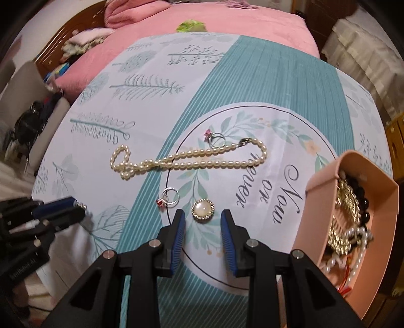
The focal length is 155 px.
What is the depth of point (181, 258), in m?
0.122
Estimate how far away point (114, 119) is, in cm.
18.5
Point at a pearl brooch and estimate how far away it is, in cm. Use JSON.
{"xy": [202, 207], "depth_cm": 13.2}
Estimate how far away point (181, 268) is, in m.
0.119
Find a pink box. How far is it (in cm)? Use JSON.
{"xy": [325, 197], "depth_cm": 8.9}
